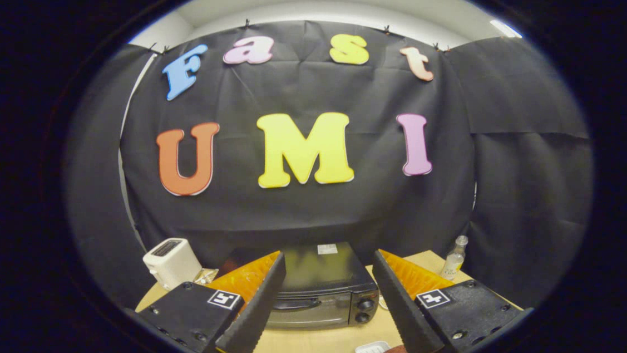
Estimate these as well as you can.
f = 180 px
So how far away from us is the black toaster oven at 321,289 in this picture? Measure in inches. 10.3 inches
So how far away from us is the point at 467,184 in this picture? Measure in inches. 26.8 inches
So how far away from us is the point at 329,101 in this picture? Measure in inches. 25.7 inches
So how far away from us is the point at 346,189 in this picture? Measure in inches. 25.7 inches
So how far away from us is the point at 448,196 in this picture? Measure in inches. 27.0 inches
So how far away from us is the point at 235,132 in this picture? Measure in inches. 24.1 inches
